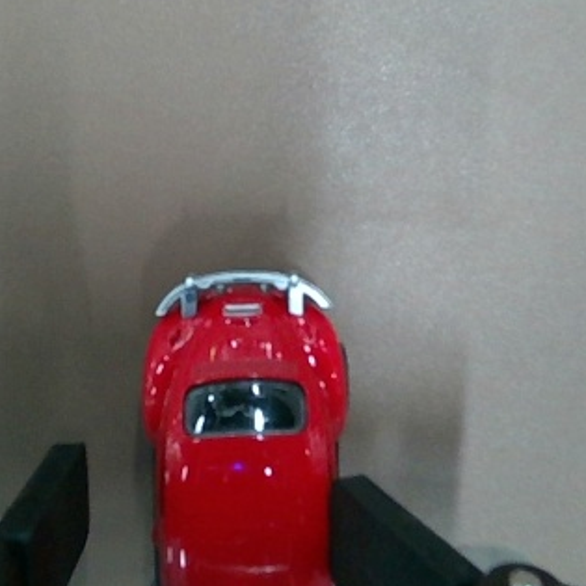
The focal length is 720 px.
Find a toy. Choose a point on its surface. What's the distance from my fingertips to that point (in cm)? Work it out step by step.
Where the fingertips would meet: pixel (221, 486), depth ≈ 16.4 cm
Toy: pixel (246, 365), depth ≈ 13.6 cm
Ahead = object depth - fingertip depth = 13.6 - 16.4 = -2.8 cm
Right of the fingertips ≈ 0.7 cm
Down from the fingertips ≈ -3.3 cm
Distance = √(ahead² + right² + down²) = √((-2.8)² + 0.7² + (-3.3)²) = 4.4 cm
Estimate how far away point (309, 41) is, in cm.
17.0
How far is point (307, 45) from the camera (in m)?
0.170
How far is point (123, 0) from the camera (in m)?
0.168
